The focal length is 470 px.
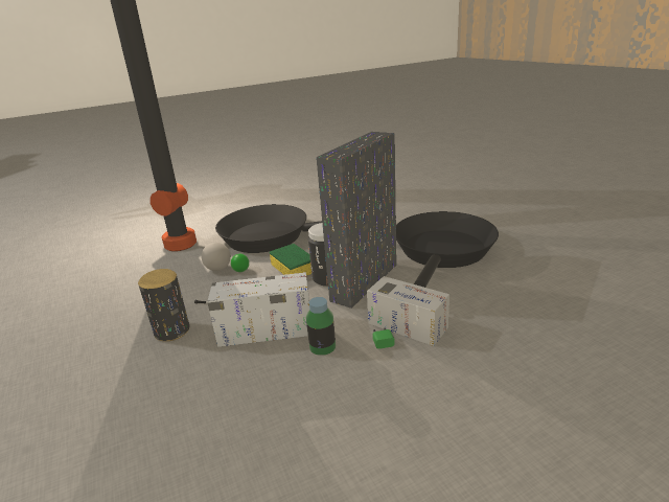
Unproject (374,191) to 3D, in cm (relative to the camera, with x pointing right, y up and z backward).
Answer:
(7.8, 11.4, -89.9)

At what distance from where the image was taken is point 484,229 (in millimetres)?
1124

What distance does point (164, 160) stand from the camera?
3.668 ft

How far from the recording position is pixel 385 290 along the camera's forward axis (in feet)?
2.725

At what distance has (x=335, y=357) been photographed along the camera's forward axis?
2.591 ft

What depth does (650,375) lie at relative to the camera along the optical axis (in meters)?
0.699

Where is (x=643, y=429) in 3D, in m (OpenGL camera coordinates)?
(0.407, -0.235, -0.615)

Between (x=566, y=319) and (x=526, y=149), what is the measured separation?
1132 mm

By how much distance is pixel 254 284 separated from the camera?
83.0 centimetres

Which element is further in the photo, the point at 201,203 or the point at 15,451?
the point at 201,203

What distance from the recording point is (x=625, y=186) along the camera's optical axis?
137.5cm

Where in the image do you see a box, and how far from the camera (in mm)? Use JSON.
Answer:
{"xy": [358, 214], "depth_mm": 862}

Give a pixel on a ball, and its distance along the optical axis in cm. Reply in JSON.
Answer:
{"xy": [215, 256], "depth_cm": 105.4}

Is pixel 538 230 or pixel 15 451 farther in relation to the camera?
pixel 538 230

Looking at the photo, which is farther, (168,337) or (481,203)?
(481,203)

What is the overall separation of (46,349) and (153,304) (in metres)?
0.238

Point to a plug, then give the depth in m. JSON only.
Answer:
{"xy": [383, 339], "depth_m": 0.791}

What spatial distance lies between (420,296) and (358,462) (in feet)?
1.000

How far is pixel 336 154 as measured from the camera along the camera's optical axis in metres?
0.813

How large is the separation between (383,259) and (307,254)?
177mm
